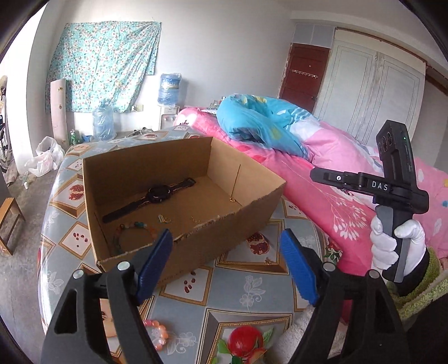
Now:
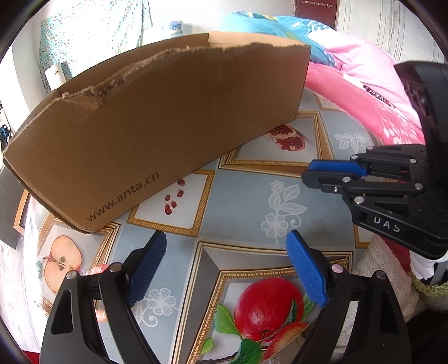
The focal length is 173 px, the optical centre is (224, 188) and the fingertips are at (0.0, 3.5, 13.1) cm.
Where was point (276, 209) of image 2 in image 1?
[248, 292]
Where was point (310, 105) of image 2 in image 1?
[278, 214]
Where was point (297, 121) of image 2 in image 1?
[266, 228]
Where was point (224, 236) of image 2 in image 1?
[220, 306]
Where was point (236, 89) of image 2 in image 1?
[235, 227]
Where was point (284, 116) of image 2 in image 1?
[258, 228]
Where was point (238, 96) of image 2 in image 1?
[235, 230]
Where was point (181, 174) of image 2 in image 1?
[193, 268]
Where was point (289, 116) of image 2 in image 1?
[261, 227]
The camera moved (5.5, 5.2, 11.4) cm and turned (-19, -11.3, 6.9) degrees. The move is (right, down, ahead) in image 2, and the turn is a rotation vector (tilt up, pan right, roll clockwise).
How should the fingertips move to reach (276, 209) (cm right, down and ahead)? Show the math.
Same point in image 1: (248, 292)
Lens distortion: too large to triangulate
Estimated depth ≈ 14.3 cm
Right of the camera ≈ 4.5 cm
Down from the camera ≈ 1.8 cm
From the fingertips = (right, down, depth) − fingertips = (4.5, 1.8, 14.3) − (0.0, 3.5, 13.1) = (4.5, -1.7, 1.2) cm
Between the fingers? no
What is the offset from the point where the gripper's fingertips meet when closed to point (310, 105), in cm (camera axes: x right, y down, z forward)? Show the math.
Same point in image 1: (278, 214)
Lens distortion: too large to triangulate
Estimated depth ≈ 23.4 cm
Right of the camera ≈ 14.2 cm
Down from the camera ≈ -13.6 cm
From the fingertips = (right, down, depth) − fingertips = (14.2, -13.6, 23.4) − (0.0, 3.5, 13.1) = (14.2, -17.1, 10.3) cm
Between the fingers? no
